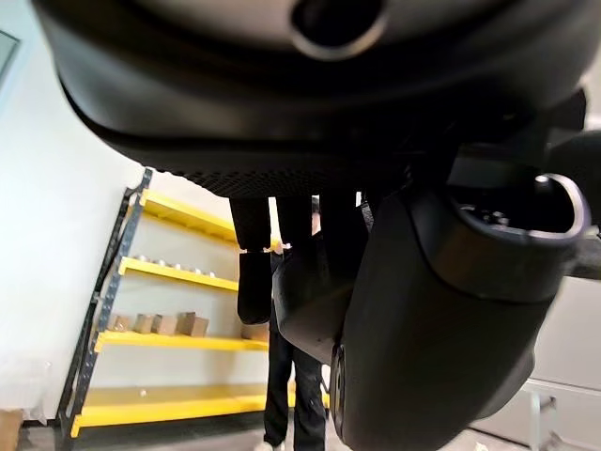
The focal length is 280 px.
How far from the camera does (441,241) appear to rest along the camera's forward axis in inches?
2.42

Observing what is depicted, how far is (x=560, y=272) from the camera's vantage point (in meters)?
0.06

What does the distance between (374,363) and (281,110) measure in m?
0.07

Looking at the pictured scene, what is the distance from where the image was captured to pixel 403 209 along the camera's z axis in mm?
68

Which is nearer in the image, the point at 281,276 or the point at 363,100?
the point at 363,100

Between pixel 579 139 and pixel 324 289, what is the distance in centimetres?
10.1

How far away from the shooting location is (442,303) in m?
0.06

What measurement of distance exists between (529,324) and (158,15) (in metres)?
0.09

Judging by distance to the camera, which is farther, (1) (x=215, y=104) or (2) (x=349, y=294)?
(2) (x=349, y=294)

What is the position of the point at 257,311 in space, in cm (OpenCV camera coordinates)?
(-2.7, 3.6, 13.9)

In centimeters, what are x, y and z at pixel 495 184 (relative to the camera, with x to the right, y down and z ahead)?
(3.8, -1.1, 6.0)

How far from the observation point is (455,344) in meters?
0.06

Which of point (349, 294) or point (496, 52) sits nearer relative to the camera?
point (496, 52)

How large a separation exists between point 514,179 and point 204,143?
6.7 cm

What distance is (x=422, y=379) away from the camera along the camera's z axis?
67 millimetres

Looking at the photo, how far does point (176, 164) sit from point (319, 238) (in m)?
0.06

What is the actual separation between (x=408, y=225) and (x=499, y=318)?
27 mm

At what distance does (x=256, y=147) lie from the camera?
63 mm

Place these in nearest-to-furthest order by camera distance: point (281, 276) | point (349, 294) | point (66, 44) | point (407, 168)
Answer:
point (66, 44) → point (407, 168) → point (349, 294) → point (281, 276)

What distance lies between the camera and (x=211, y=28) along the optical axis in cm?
4.6

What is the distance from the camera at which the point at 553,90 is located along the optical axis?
0.06 metres

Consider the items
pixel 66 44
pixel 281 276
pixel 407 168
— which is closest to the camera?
pixel 66 44

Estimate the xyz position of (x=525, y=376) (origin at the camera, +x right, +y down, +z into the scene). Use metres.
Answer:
(0.061, 0.039, 0.081)
